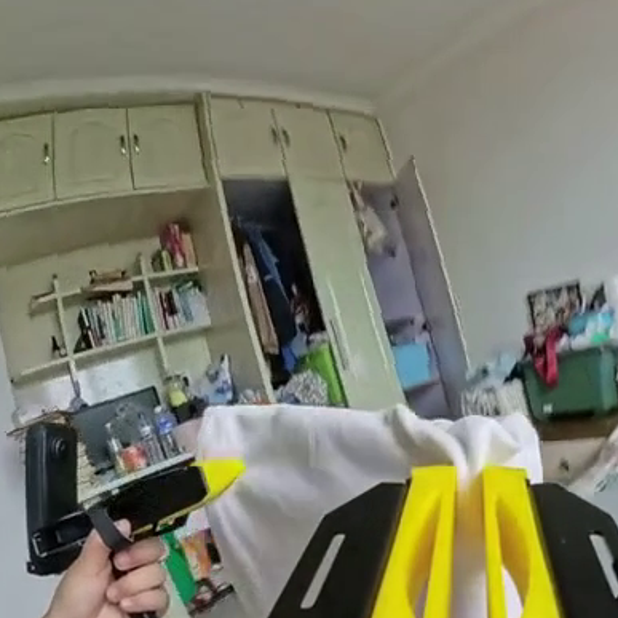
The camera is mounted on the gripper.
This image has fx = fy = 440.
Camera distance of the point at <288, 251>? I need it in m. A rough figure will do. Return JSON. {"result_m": 3.5}
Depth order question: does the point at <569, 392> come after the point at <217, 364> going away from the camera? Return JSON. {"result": false}
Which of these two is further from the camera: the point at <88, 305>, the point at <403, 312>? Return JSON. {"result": "point at <403, 312>"}
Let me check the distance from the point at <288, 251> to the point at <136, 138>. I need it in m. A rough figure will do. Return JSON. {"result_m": 1.4}
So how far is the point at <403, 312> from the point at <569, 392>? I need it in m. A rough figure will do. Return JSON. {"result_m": 1.7}
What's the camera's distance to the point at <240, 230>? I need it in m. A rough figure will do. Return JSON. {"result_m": 3.3}
